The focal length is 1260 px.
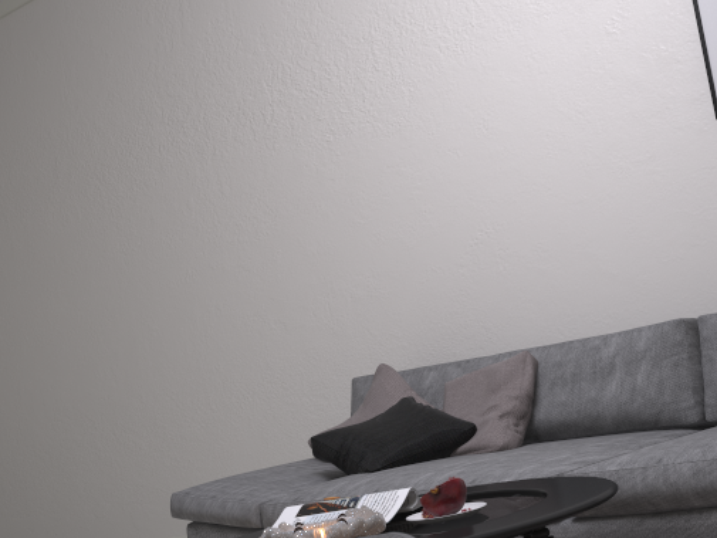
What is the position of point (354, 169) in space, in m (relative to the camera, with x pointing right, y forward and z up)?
(-0.02, 5.05, 0.40)

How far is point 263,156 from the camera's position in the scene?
5.41 meters

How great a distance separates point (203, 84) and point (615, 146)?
214cm

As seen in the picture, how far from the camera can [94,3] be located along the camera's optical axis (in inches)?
242

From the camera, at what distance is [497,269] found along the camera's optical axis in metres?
4.60

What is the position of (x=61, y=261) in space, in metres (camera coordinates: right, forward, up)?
(-1.47, 6.44, 0.04)

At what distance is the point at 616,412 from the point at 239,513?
3.91ft

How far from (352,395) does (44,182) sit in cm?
254

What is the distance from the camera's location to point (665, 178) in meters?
4.10

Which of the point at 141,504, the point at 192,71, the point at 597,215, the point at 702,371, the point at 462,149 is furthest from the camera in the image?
the point at 141,504

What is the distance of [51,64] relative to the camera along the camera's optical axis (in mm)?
6402

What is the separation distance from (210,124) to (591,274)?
6.75 feet

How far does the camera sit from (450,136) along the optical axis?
4.71 m

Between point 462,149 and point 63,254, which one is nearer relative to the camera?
point 462,149

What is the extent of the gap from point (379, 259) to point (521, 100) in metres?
0.91

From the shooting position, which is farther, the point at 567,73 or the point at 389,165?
the point at 389,165

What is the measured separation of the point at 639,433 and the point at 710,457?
90 centimetres

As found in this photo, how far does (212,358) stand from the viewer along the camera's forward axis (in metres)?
5.71

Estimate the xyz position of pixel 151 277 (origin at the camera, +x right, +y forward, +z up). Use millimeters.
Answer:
(-959, 5966, -40)

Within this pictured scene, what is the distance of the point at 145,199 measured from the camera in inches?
235

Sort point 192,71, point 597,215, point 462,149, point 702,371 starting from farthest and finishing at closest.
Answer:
point 192,71 → point 462,149 → point 597,215 → point 702,371

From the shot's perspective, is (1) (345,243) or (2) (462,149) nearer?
(2) (462,149)

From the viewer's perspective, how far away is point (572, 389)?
394 cm
